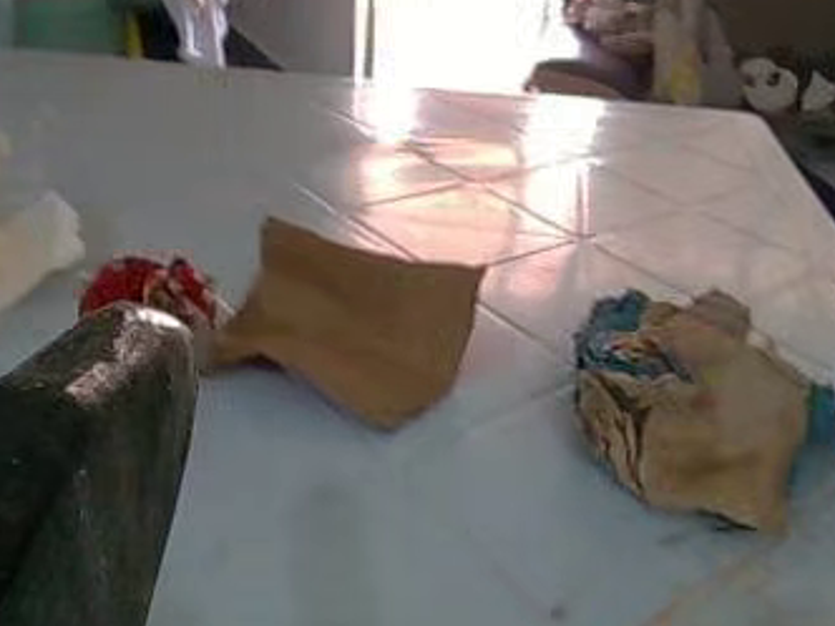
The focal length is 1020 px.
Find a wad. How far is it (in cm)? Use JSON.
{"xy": [702, 403], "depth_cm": 33.9}
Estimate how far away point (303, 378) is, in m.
0.398
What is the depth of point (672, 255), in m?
0.570
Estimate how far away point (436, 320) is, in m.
0.407
